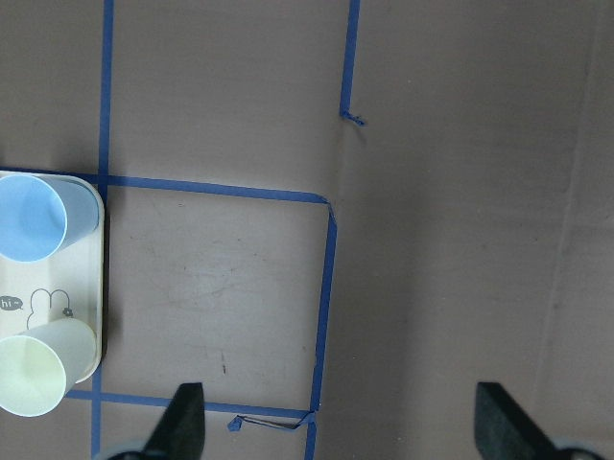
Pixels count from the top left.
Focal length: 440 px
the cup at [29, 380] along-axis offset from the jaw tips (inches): 10
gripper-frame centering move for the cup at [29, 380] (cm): 29 left; 12 down
